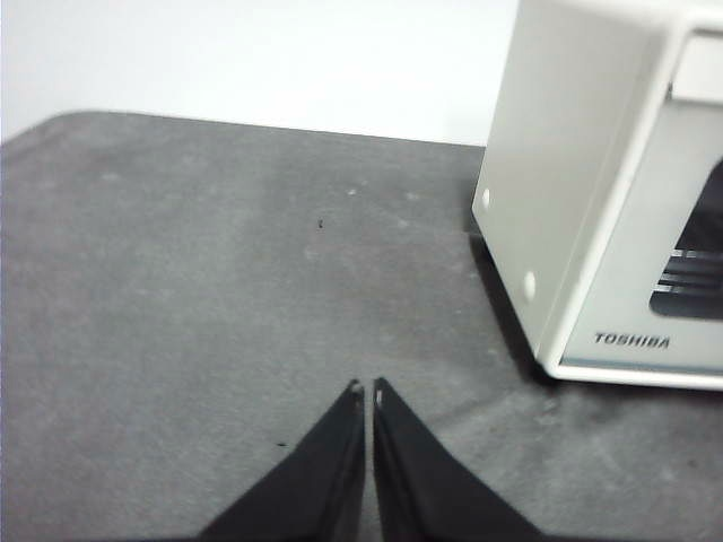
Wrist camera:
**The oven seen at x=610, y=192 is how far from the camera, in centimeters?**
Somewhere near 22.2 centimeters.

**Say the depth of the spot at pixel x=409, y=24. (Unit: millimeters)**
Its depth is about 615 millimeters.

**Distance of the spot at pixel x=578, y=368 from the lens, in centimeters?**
It's 27.7 centimeters away.

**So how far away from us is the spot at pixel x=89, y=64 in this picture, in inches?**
24.9 inches from the camera.

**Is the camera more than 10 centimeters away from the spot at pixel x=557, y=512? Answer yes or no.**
yes

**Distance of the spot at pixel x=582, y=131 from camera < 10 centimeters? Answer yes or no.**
no

